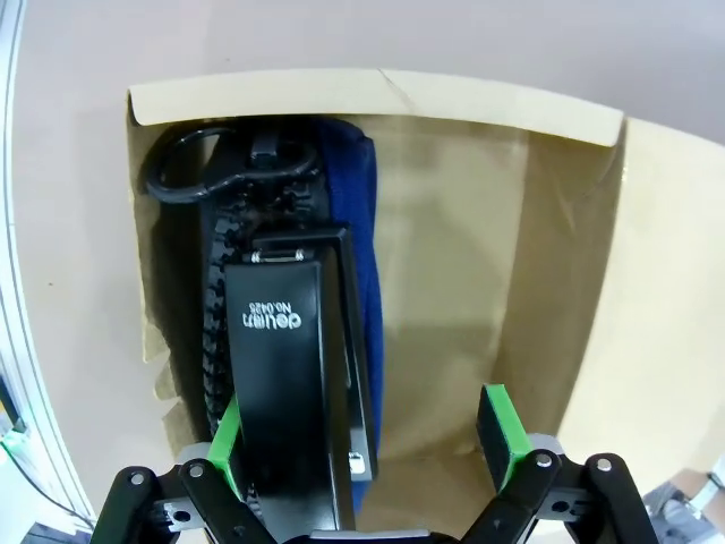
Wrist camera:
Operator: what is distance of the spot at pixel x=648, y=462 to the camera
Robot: 200 mm
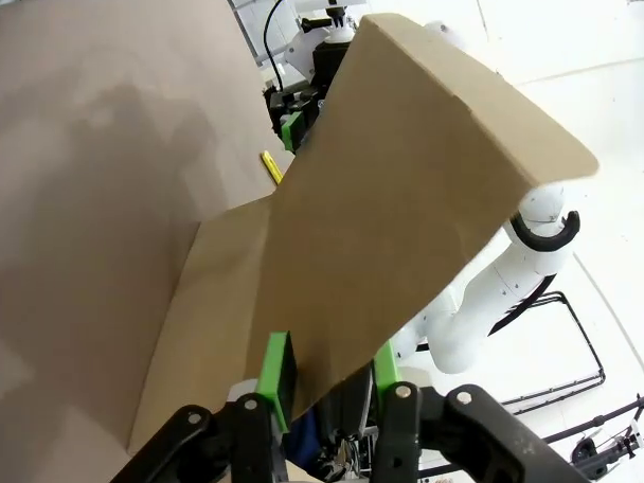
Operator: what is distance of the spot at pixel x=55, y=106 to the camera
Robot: 208 mm
